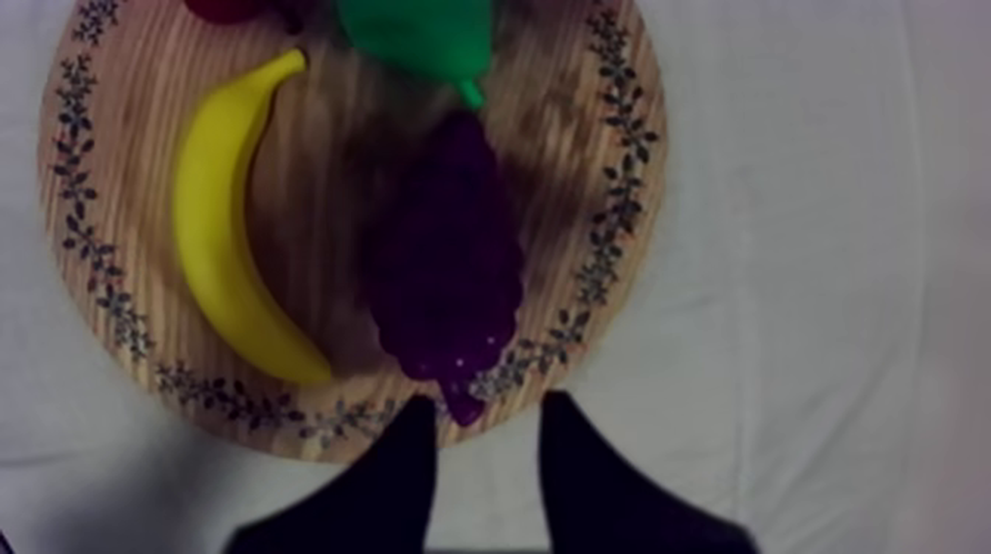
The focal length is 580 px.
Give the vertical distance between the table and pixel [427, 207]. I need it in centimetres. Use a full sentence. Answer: Relative to the table, the height of pixel [427, 207] is 3.8cm.
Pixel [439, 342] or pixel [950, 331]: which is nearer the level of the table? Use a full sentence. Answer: Of pixel [439, 342] and pixel [950, 331], pixel [950, 331] is lower.
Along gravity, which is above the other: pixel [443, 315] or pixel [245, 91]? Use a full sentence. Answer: Of pixel [443, 315] and pixel [245, 91], pixel [443, 315] is higher.
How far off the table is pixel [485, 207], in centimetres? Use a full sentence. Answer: Pixel [485, 207] is 3.7cm above the table.
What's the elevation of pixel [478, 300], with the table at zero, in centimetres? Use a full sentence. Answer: Relative to the table, the height of pixel [478, 300] is 4.7cm.
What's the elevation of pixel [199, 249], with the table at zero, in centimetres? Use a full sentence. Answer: Relative to the table, the height of pixel [199, 249] is 3.5cm.
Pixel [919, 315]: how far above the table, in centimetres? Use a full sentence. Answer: Relative to the table, the height of pixel [919, 315] is 0.0cm.
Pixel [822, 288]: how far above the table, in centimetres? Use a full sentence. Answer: Relative to the table, the height of pixel [822, 288] is 0.0cm.
